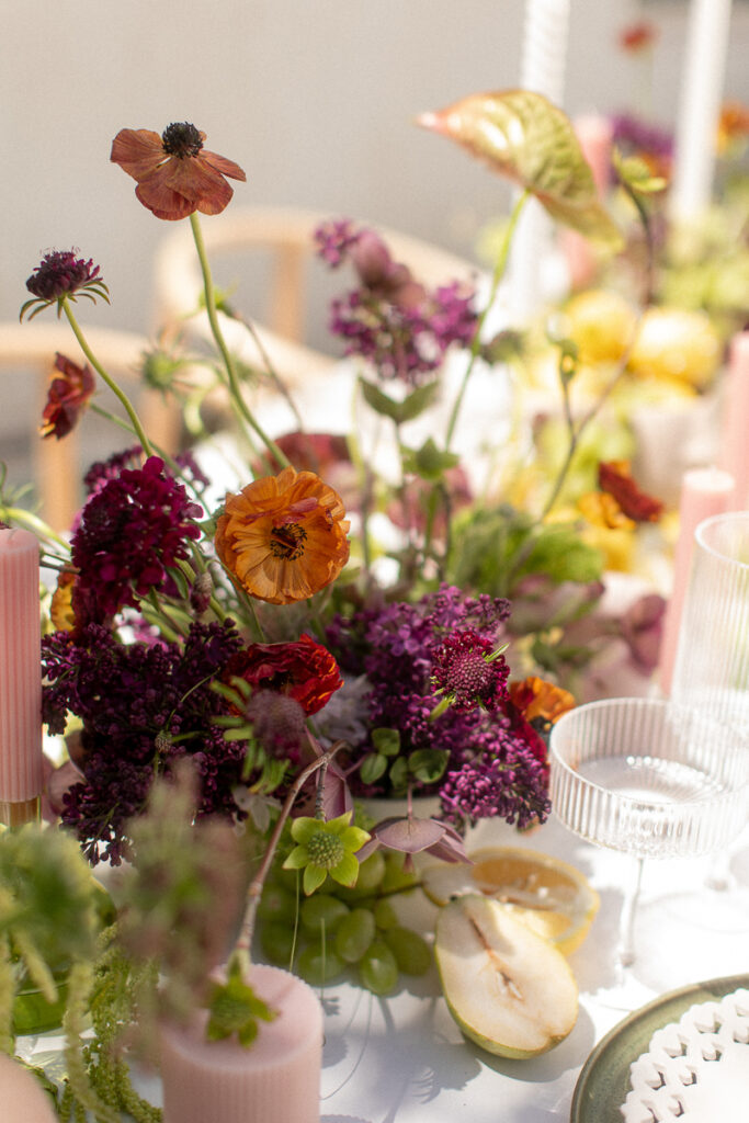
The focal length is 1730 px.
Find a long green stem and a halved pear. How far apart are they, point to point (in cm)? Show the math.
Long green stem: pixel (226, 349), depth ≈ 75.0 cm
Halved pear: pixel (503, 979), depth ≈ 75.5 cm
Gap in the image plane ≈ 30.1 cm
Depth gap = 75.5 - 75.0 = 0.5 cm
Straight-line distance = √(gap in the image plane² + depth gap²) = √(30.1² + 0.5²) = 30.1 cm
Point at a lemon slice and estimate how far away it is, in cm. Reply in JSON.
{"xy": [522, 889], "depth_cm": 83.2}
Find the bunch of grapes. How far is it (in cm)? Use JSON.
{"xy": [342, 927], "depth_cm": 78.7}
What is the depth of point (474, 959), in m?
0.763
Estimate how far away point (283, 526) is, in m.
0.681
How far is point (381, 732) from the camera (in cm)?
76.6
